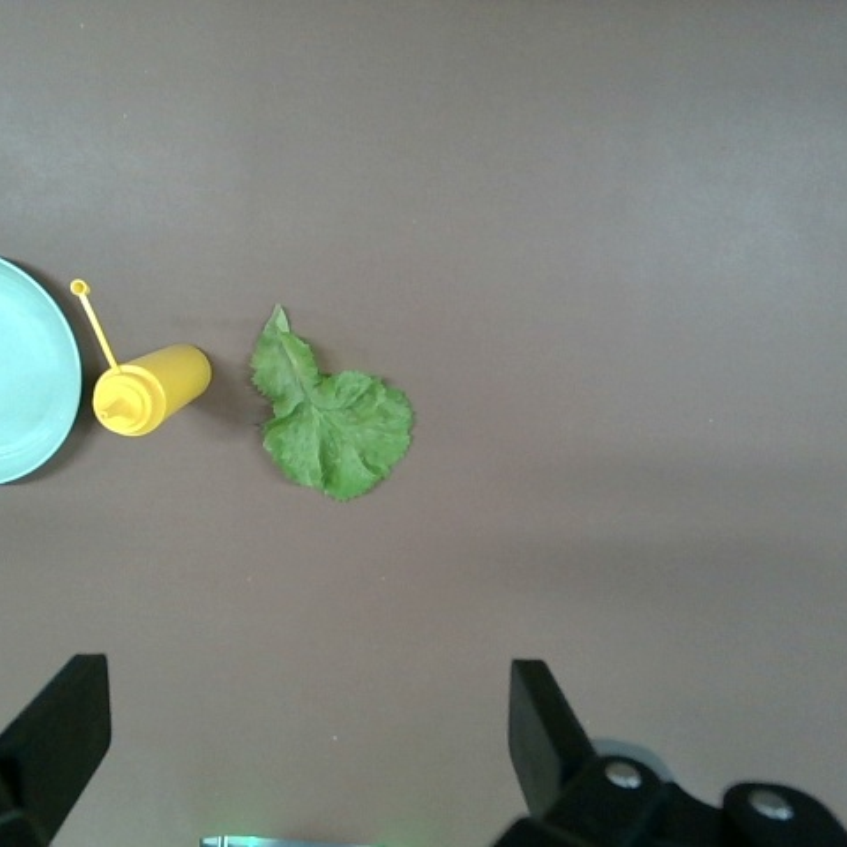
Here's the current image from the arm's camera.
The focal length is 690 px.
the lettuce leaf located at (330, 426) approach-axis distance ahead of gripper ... 16.4in
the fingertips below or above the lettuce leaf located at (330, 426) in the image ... below
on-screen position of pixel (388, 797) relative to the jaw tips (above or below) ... below
